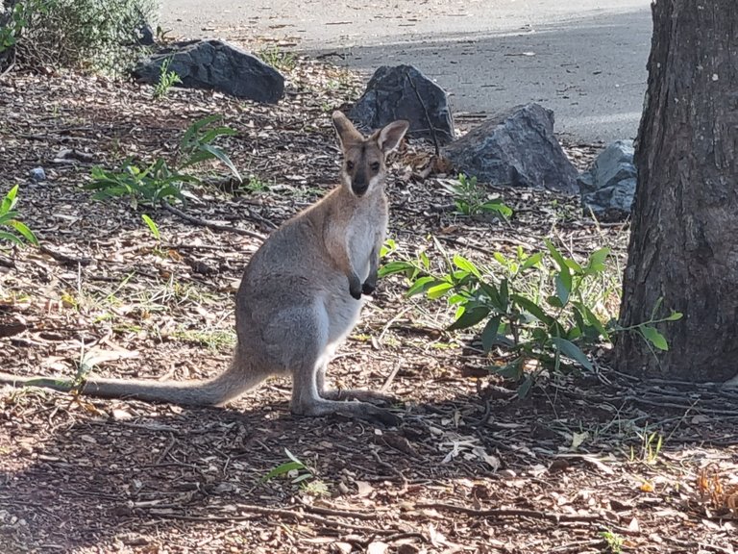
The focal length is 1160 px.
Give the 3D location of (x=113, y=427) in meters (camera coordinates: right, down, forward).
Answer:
(-0.90, 0.53, 4.07)

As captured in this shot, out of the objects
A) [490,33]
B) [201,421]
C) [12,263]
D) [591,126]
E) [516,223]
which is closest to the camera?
[201,421]

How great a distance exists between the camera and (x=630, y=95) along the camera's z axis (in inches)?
440

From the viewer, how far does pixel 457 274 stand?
452 centimetres

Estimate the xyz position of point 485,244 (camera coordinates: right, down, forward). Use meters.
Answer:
(0.66, -0.18, 6.58)

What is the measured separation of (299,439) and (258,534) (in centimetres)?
79

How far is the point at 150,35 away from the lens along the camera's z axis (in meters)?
11.6

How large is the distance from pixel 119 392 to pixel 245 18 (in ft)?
40.8

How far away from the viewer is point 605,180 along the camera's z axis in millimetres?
7324

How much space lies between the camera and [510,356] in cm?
506

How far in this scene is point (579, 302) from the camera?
4.58 metres

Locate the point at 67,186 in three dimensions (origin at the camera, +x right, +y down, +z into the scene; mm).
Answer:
(-1776, -535, 6812)

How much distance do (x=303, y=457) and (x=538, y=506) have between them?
32.5 inches

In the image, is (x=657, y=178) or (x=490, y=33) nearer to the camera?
(x=657, y=178)

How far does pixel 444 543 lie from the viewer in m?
3.40

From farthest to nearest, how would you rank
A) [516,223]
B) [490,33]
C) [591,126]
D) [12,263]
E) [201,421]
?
[490,33]
[591,126]
[516,223]
[12,263]
[201,421]

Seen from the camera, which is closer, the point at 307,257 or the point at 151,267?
the point at 307,257

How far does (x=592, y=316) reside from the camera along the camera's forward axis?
4.42 meters

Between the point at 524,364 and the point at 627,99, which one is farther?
the point at 627,99

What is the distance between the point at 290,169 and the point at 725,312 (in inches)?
148

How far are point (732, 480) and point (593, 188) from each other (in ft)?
12.3

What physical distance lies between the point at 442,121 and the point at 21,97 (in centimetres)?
319

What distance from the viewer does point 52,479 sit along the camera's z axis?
11.8 ft
